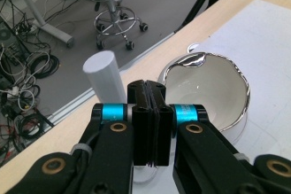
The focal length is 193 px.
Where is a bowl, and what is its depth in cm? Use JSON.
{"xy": [204, 91], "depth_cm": 33.6}
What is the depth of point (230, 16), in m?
0.510
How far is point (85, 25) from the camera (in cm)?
164.9
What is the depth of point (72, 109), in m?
1.200
